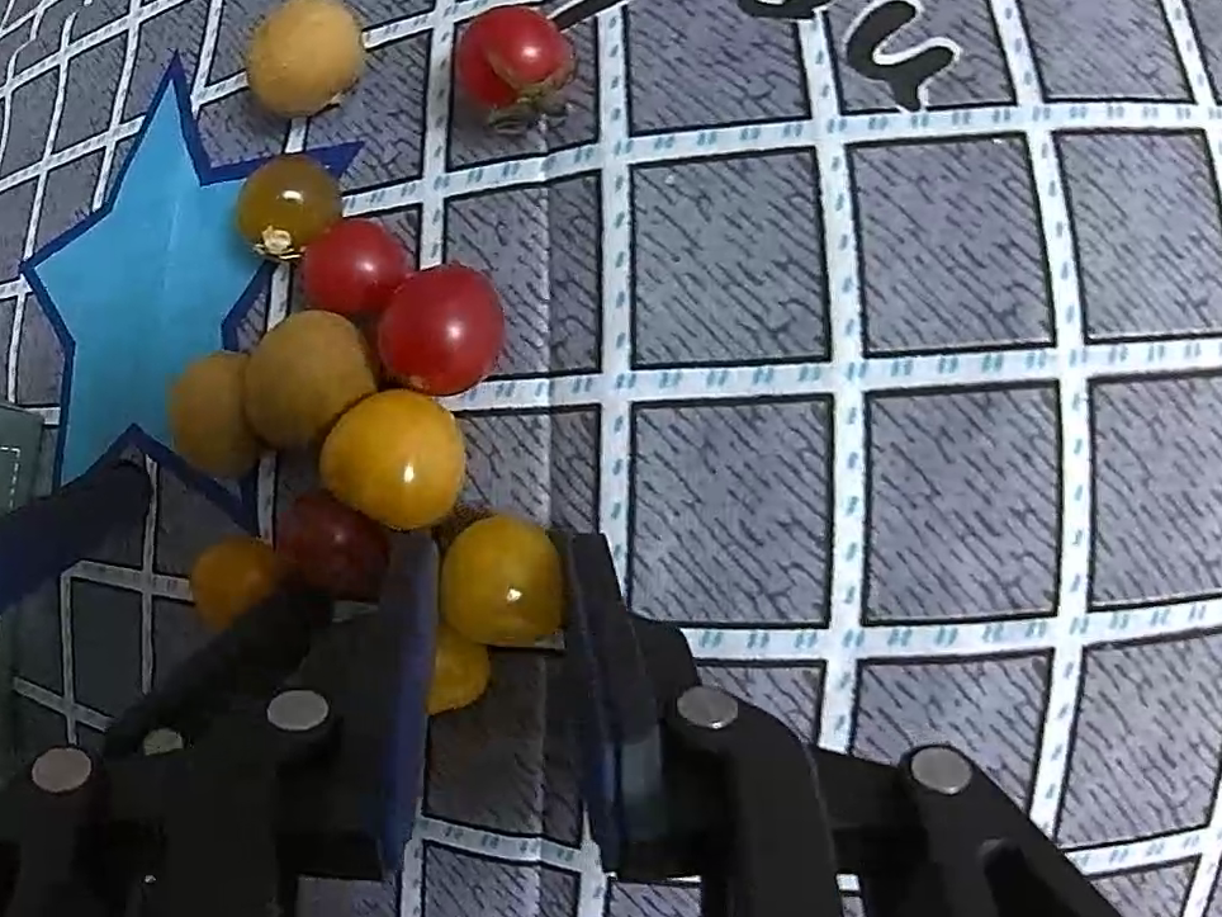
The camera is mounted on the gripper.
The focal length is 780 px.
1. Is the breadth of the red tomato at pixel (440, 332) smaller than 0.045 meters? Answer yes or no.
Yes.
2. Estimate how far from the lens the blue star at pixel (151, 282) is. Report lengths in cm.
About 19.0 centimeters.
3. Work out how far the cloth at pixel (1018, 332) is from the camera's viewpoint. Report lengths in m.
Somewhere near 0.105 meters.
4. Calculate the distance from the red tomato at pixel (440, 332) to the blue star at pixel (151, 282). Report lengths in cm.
approx 10.3 centimeters
